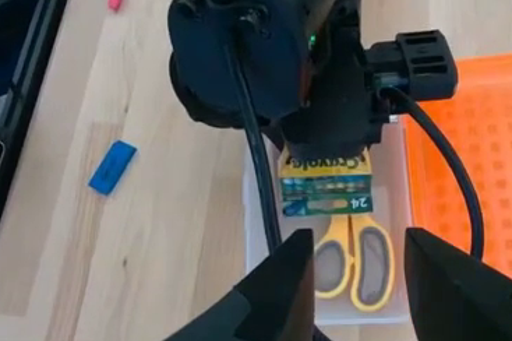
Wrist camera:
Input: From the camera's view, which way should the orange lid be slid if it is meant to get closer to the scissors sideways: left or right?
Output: left
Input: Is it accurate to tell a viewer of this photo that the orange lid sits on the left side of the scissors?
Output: no
